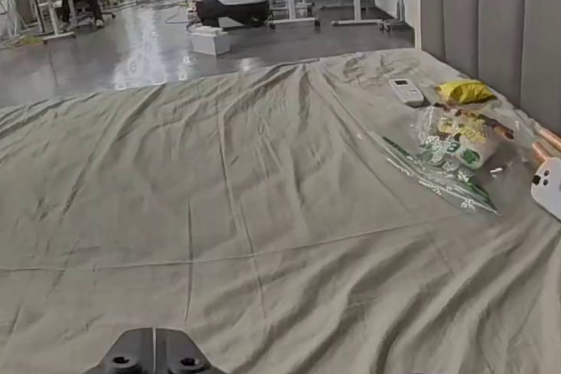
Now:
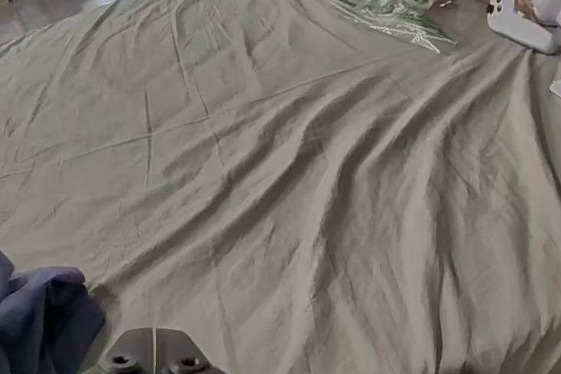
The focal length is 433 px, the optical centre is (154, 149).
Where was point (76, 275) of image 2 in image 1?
out of view
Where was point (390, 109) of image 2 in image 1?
[432, 283]
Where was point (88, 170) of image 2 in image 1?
[124, 288]
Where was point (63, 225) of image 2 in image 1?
[95, 345]
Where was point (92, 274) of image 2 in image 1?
out of view
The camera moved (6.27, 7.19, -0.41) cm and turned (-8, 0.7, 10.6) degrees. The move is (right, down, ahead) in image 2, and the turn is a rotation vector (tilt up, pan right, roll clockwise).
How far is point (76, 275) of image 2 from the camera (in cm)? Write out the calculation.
Same point in image 1: out of view, so can't triangulate
Depth ≈ 33.8 cm
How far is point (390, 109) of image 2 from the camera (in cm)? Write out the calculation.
Same point in image 1: (432, 283)
Lens distortion: too large to triangulate
Depth ≈ 40.9 cm
